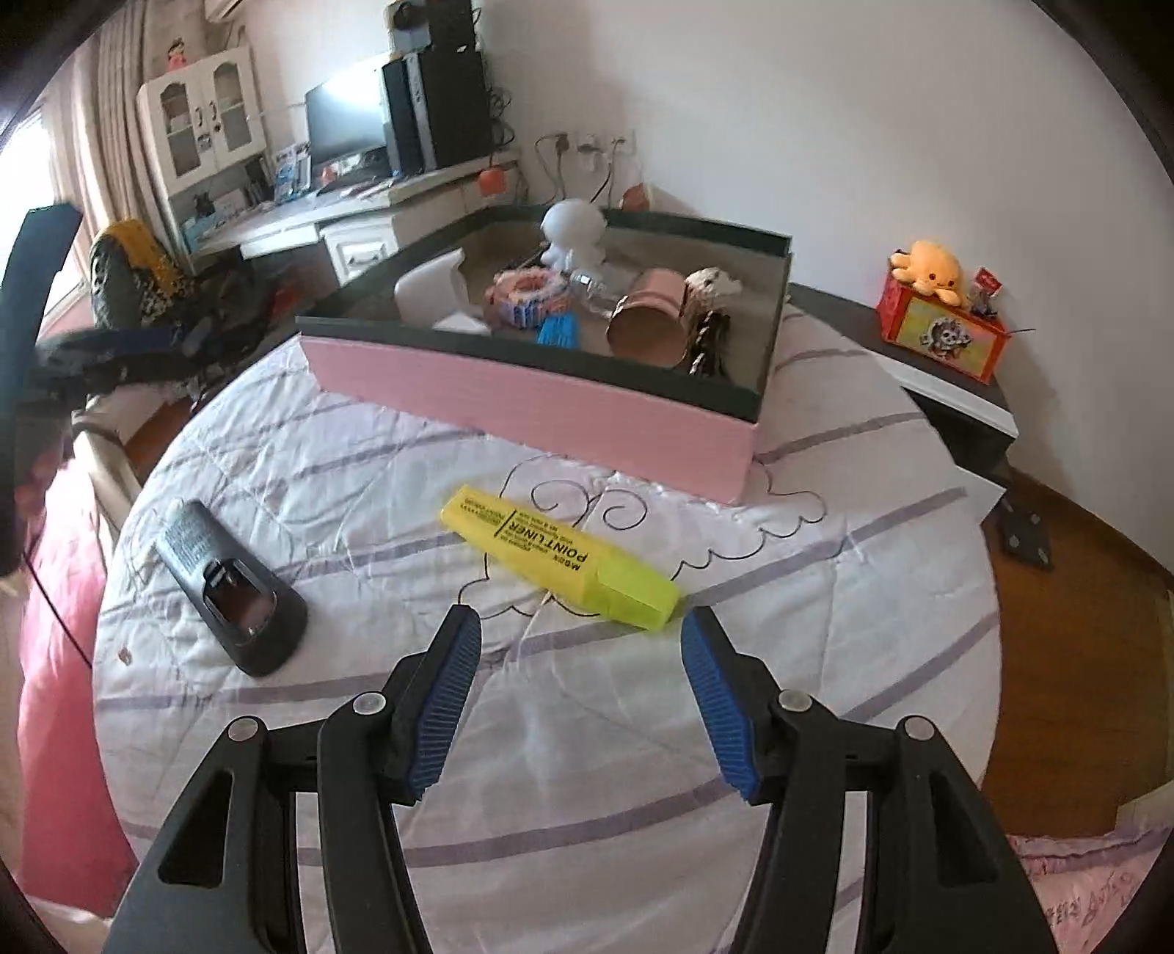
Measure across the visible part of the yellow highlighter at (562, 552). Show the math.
Actual size ≈ 2.6 cm
Edges: (544, 590), (575, 528)
Size in the image = √((575 − 544)² + (590 − 528)²) = 69 px
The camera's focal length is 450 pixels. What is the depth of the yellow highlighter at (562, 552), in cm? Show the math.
Depth = focal length × actual size / size in the image = 450 × 2.6 / 69 = 17.0 cm
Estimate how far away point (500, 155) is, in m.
1.022
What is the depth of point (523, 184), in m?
1.138
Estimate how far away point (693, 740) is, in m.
0.128
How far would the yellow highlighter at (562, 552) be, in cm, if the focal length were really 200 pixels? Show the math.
Depth = focal length × actual size / size in the image = 200 × 2.6 / 69 = 7.5 cm
